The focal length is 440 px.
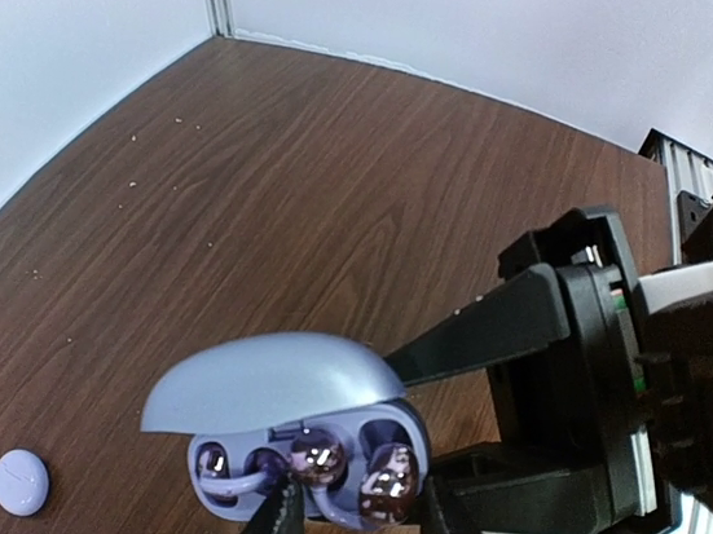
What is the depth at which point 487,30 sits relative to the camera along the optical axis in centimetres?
50.1

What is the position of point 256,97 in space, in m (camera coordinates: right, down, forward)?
(-0.124, -0.211, 0.505)

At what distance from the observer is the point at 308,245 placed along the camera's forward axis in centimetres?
36.6

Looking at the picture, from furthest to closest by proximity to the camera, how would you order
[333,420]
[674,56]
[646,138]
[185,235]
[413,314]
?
[646,138], [674,56], [185,235], [413,314], [333,420]

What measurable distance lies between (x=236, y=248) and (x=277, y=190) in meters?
0.076

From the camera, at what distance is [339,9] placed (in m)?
0.570

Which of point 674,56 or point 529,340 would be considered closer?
point 529,340

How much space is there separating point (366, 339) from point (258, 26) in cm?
59.3

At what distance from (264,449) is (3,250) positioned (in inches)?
17.75

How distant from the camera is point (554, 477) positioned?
9.4cm

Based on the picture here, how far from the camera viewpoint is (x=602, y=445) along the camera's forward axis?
3.63 inches

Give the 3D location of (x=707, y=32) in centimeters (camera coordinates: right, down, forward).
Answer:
(41.7, -28.0, 35.0)

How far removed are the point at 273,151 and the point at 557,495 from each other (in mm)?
413

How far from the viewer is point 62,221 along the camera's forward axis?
38.3cm

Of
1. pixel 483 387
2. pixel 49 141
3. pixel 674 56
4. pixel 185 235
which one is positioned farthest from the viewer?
pixel 49 141

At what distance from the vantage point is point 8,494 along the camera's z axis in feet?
0.688

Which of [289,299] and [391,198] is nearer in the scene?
[289,299]

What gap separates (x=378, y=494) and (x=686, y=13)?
1.901 ft

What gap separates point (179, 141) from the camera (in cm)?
45.3

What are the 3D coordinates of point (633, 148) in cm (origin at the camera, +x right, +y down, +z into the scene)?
(39.5, -17.1, 52.1)

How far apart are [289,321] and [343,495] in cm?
24.1

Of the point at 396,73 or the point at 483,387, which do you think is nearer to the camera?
the point at 483,387

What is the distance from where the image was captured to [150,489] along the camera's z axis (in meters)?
0.243
